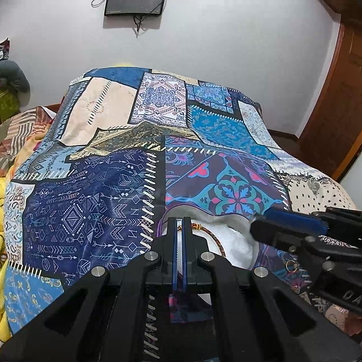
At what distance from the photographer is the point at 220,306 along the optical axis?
0.158 feet

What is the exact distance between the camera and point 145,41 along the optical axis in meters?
0.928

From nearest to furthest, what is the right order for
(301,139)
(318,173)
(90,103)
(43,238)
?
(43,238)
(318,173)
(90,103)
(301,139)

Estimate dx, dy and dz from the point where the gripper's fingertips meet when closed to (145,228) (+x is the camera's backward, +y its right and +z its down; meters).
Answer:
(-0.040, -0.036, 0.016)

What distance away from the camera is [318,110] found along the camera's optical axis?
1412mm

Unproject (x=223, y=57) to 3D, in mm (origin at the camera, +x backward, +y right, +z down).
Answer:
(-1103, 352, -1017)

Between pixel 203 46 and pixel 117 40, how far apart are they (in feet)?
2.152

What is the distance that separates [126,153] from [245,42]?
4.907 feet

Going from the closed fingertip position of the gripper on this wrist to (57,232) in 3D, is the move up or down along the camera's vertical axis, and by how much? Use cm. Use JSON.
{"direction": "down", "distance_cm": 2.5}

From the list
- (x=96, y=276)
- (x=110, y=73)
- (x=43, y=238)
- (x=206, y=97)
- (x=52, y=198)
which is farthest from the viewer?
(x=206, y=97)

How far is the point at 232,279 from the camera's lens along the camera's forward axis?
0.199ft

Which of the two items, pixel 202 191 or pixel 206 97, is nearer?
pixel 202 191

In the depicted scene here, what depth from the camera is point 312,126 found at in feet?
5.144

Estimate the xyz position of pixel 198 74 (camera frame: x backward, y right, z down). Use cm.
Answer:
(-120.5, 14.6, -87.3)

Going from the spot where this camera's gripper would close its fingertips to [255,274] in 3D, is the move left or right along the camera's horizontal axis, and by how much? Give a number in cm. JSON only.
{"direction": "right", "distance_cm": 3.3}

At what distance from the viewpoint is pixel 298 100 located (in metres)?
1.492

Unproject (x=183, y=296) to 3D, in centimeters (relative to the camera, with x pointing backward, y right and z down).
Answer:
(-12.9, 0.2, 10.5)

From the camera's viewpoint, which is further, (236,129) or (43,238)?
(236,129)

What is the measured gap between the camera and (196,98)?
0.559 m

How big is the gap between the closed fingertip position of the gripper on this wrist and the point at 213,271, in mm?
66

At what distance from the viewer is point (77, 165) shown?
0.226 m

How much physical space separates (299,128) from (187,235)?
94.59 inches

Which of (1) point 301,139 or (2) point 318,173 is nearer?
(2) point 318,173

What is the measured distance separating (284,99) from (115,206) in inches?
78.34

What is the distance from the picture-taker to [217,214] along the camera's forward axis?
0.659ft

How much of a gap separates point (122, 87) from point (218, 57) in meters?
1.062

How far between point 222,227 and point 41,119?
2.898ft
